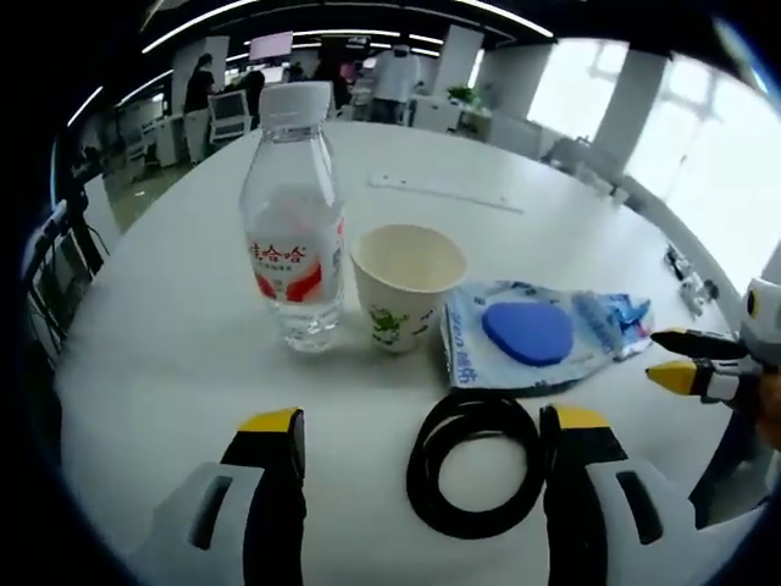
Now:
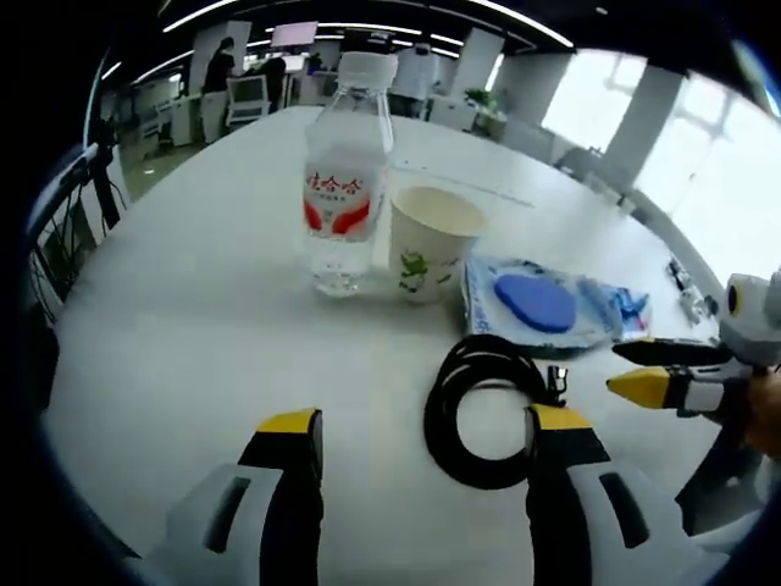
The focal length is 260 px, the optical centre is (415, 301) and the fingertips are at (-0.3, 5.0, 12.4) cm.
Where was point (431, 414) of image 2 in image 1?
[413, 477]
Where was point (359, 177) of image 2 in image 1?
[301, 244]
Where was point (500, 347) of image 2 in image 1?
[488, 396]
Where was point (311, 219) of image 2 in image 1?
[264, 287]
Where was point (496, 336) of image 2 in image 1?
[481, 387]
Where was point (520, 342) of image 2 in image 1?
[509, 385]
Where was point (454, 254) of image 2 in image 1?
[428, 306]
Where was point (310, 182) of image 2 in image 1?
[252, 252]
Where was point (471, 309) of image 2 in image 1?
[453, 358]
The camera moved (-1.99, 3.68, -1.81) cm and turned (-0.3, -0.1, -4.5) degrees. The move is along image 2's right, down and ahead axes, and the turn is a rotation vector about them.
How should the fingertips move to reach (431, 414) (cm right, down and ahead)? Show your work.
In image 1: (413, 477)
Lens distortion: too large to triangulate
Estimated depth ≈ 15.8 cm
Right of the camera ≈ 1.1 cm
Down from the camera ≈ 7.4 cm
From the fingertips = (right, down, depth) - fingertips = (1.1, 7.4, 15.8) - (-0.3, 5.0, 12.4) = (1.4, 2.4, 3.4) cm
Is that point where the fingertips would close? no
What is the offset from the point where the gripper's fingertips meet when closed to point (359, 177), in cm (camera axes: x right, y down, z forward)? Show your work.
In image 1: (301, 244)
Lens distortion: too large to triangulate
Estimated depth ≈ 13.1 cm
Right of the camera ≈ -3.1 cm
Down from the camera ≈ -6.9 cm
From the fingertips = (right, down, depth) - fingertips = (-3.1, -6.9, 13.1) - (-0.3, 5.0, 12.4) = (-2.8, -11.9, 0.7) cm
Is that point where the fingertips would close? no
